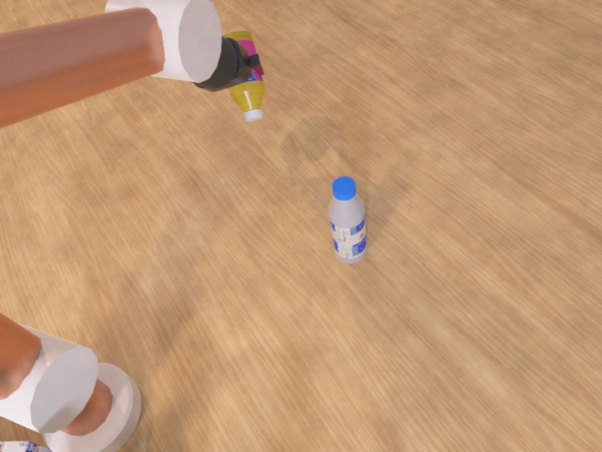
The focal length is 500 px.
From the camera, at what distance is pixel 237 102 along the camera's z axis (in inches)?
32.83

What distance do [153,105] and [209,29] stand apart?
499 millimetres

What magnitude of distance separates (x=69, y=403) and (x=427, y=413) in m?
0.41

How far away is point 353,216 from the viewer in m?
0.65

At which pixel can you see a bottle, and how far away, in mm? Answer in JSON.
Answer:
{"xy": [348, 221], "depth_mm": 656}

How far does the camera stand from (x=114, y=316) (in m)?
0.75

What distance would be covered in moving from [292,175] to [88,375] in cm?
45.6

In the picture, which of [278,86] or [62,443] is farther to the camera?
[278,86]

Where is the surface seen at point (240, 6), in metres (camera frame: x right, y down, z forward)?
(-0.146, -0.528, 1.199)

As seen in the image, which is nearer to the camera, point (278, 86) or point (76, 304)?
point (76, 304)

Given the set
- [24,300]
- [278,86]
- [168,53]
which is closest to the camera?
[168,53]

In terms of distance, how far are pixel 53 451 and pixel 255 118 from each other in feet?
1.85

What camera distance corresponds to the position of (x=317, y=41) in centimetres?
107.3

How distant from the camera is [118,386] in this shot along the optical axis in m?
0.64

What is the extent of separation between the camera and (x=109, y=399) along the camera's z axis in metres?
0.63

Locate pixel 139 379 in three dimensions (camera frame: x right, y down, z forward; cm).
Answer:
(-22.1, 21.0, 68.2)

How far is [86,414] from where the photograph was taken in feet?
1.92

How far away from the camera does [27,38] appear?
0.41 metres
